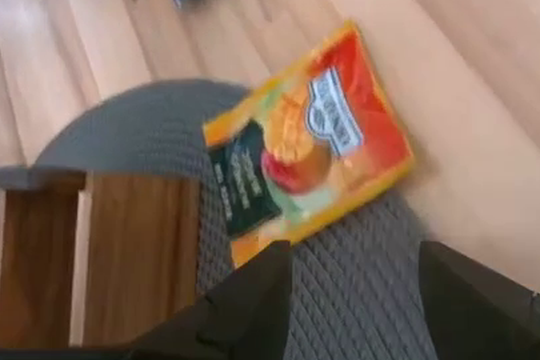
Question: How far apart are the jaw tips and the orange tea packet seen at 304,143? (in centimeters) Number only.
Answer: 5.6

